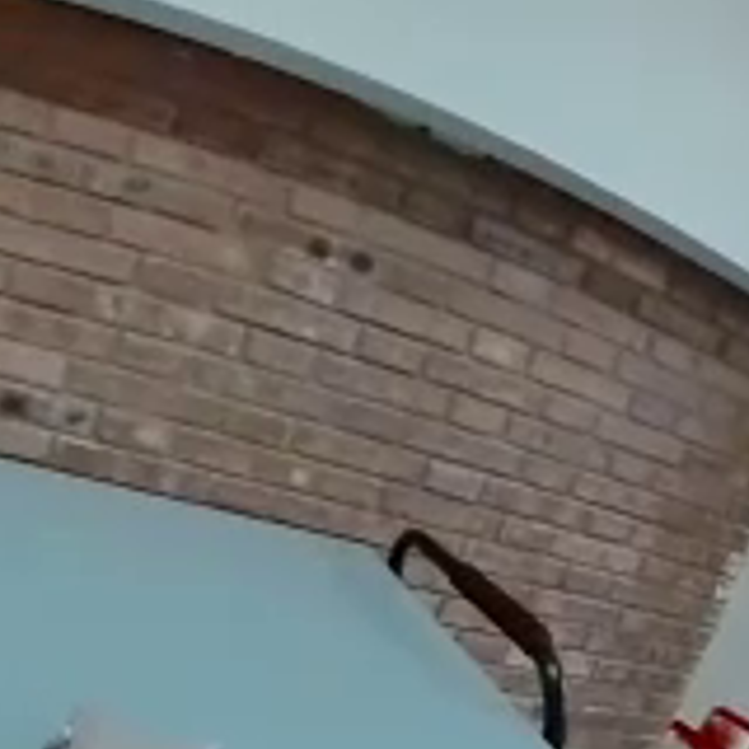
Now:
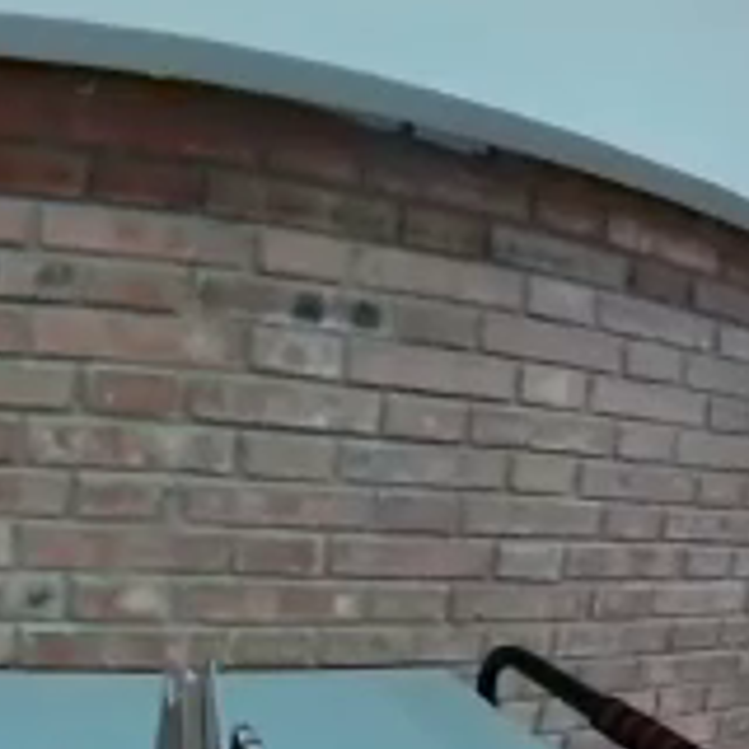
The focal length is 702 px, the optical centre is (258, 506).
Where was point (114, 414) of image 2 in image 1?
[159, 295]
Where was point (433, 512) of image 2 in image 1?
[383, 423]
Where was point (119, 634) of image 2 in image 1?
[128, 457]
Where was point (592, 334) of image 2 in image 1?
[541, 316]
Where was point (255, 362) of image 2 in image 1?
[270, 280]
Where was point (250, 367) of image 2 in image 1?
[266, 283]
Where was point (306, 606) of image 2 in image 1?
[271, 470]
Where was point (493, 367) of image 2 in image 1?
[454, 324]
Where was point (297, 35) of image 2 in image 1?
[345, 48]
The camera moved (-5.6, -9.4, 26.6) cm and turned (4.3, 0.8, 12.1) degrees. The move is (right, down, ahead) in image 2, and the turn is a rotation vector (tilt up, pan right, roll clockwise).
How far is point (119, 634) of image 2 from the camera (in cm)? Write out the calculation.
Same point in image 1: (128, 457)
Lens distortion: small
Corrected for the turn = (128, 457) rotated by (-4.3, -0.8, -12.1) degrees = (116, 539)
Parallax in y = 539 - 634 = -95 px
Pixels from centre = 539 - 506 = 33 px
Depth = (focal length · move down - pixels from centre · move ahead) / parallax = (702 · (-9.4) - 33 · 26.6) / (-95) = (-6598.8 - 877.8) / (-95) = -7476.6 / (-95) = 78.7 cm
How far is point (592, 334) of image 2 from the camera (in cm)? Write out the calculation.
Same point in image 1: (541, 316)
Lens distortion: too large to triangulate
Depth by eye ≈ 87.3 cm
